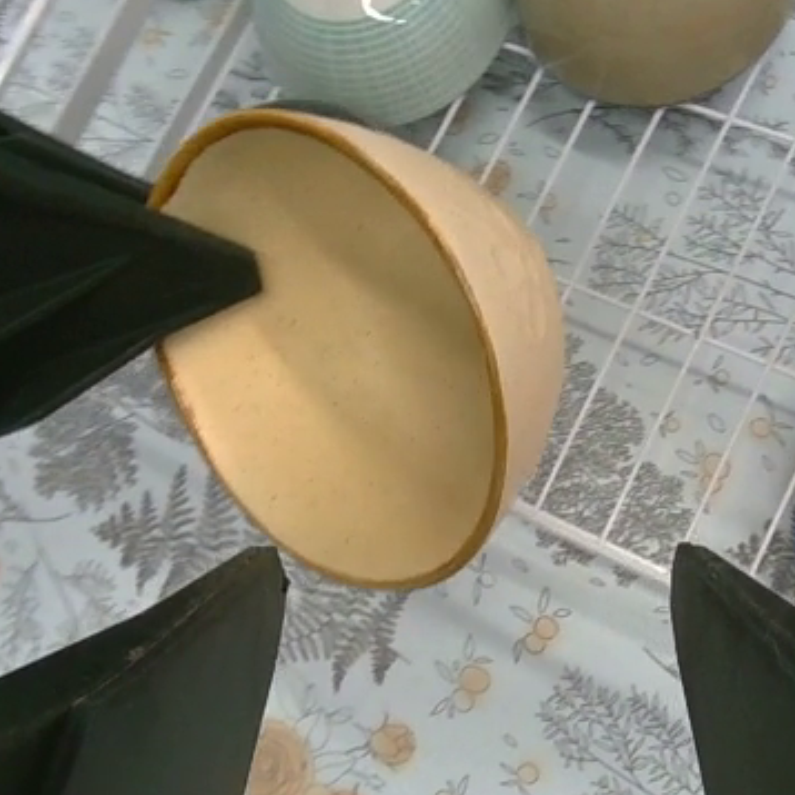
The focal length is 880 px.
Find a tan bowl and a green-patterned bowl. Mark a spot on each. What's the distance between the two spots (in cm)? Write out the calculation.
Tan bowl: at (371, 403), depth ≈ 24.3 cm
Green-patterned bowl: at (380, 7), depth ≈ 32.1 cm
Offset across the image ≈ 15.2 cm
Depth offset = 32.1 − 24.3 = 7.8 cm
Distance = √(offset across the image² + depth offset²) = √(15.2² + 7.8²) = 17.1 cm
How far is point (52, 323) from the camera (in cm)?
19.9
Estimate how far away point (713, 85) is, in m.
0.326
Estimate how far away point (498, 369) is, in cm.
16.4
